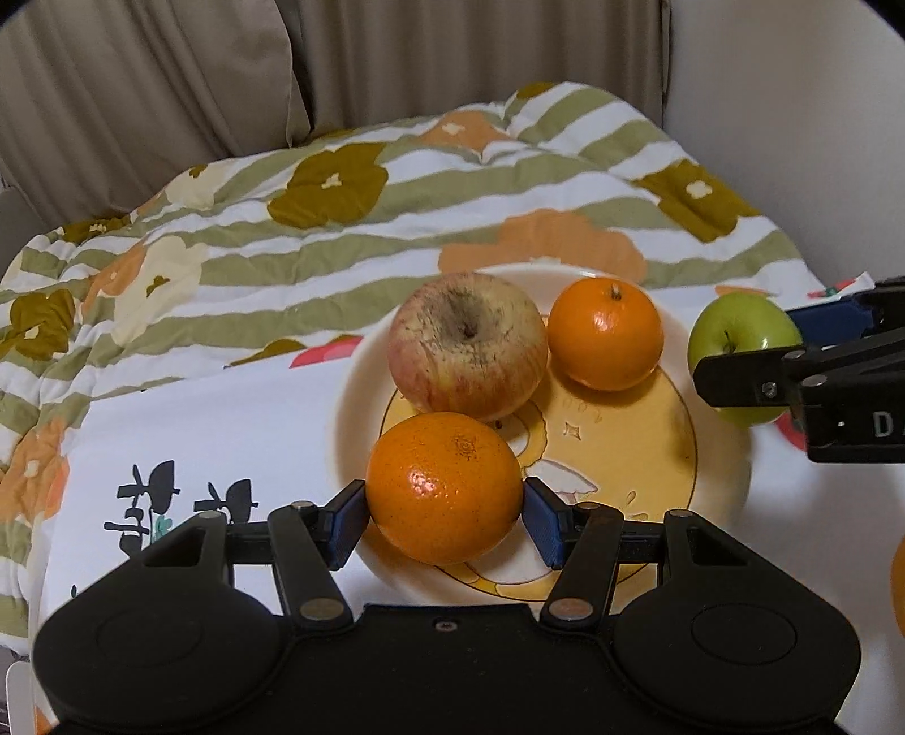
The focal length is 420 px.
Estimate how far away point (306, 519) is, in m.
0.102
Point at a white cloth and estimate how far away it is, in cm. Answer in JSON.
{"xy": [227, 430], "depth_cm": 23.9}
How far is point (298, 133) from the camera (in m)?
0.890
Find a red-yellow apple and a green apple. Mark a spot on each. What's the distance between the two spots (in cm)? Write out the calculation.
Red-yellow apple: pixel (467, 342), depth ≈ 17.1 cm
Green apple: pixel (741, 334), depth ≈ 12.6 cm
Difference in the image plane ≈ 10.0 cm
Depth difference = 17.1 - 12.6 = 4.5 cm
Total distance = sqrt(difference in the image plane^2 + depth difference^2) = sqrt(10.0^2 + 4.5^2) = 11.0 cm
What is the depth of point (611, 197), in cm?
58.4
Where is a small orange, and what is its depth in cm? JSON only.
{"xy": [606, 334], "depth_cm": 18.5}
